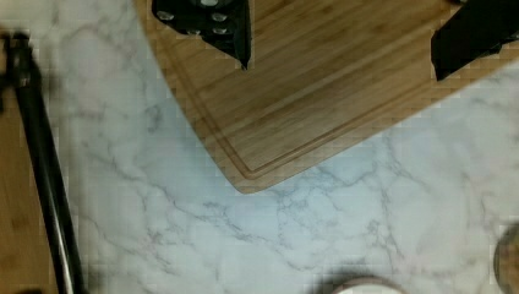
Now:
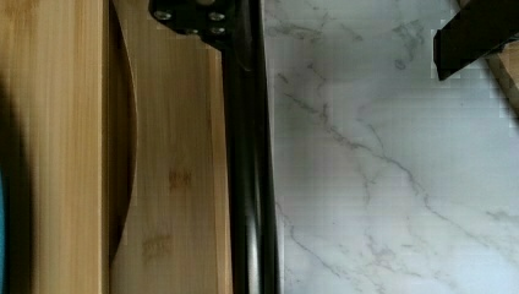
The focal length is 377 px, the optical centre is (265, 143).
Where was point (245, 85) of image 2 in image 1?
[46, 170]
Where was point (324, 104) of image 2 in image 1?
[113, 157]
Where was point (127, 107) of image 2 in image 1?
out of view
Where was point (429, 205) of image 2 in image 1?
[176, 205]
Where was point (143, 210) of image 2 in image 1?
out of view
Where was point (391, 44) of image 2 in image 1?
[145, 119]
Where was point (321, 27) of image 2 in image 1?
[103, 111]
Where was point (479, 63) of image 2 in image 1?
[189, 126]
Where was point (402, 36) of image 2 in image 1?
[150, 114]
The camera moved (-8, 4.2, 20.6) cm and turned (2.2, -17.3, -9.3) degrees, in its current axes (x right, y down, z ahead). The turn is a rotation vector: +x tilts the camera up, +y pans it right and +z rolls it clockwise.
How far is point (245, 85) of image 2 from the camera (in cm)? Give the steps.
Same point in image 1: (46, 170)
Lens distortion: small
Corrected for the turn = (46, 170) rotated by (-2.2, 17.3, 9.3) degrees = (176, 158)
Shift in y = 158 − 85 = 73 px
Pixels from centre = 158 − 143 = 15 px
Depth = (focal length × move down − pixels from centre × move ahead) / shift = (377 × 4.2 − 15 × 20.6) / 73 = (1583.4 − 309) / 73 = 1274.4 / 73 = 17.5 cm
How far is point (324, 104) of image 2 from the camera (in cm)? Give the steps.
Same point in image 1: (113, 157)
Lens distortion: small
Corrected for the turn = (113, 157) rotated by (-2.2, 17.3, 9.3) degrees = (232, 156)
Shift in x = 232 − 324 = -92 px
Pixels from centre = 232 − 265 = -33 px
Depth = (focal length × move right − pixels from centre × move ahead) / shift = (377 × (-8) − (-33) × 20.6) / (-92) = (-3016 − (-679.8)) / (-92) = -2336.2 / (-92) = 25.4 cm
